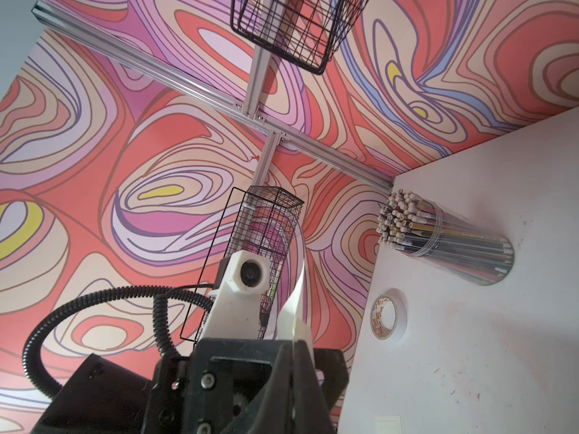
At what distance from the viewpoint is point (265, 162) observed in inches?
25.48

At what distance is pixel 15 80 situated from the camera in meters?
0.552

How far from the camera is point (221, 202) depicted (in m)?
0.636

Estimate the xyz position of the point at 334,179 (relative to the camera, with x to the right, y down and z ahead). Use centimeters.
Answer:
(13.5, -10.6, 72.8)

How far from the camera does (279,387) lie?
71 millimetres

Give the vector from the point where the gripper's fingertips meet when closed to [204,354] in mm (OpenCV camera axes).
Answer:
(-58, 31, 61)

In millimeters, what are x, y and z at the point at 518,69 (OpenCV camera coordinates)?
(336, -201, 346)

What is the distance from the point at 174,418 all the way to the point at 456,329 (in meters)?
0.438

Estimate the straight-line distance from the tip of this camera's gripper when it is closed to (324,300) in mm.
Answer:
624

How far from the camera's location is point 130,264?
0.572 metres

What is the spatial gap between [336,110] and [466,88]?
25.0cm

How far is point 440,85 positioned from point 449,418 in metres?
0.504

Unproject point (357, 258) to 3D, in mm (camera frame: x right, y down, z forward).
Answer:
(206, 117, 725)

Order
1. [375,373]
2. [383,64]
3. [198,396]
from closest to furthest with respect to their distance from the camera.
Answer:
[198,396], [383,64], [375,373]

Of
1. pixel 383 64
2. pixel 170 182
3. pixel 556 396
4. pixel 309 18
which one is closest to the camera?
pixel 556 396

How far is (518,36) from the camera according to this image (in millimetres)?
311

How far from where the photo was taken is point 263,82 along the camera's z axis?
0.503 m

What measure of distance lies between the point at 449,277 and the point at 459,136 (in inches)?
10.80

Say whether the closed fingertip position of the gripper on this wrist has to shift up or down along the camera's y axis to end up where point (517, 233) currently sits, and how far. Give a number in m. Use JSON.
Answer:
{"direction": "up", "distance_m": 0.027}

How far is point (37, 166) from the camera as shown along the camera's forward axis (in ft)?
1.796

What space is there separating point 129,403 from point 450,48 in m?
0.540

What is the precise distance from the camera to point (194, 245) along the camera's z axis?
2.001 feet

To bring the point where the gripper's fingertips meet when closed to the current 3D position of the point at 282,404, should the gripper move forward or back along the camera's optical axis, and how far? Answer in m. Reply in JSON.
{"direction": "back", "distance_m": 0.030}

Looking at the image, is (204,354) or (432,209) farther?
(432,209)

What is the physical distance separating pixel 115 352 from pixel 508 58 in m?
0.881

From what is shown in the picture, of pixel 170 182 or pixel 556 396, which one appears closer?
pixel 556 396
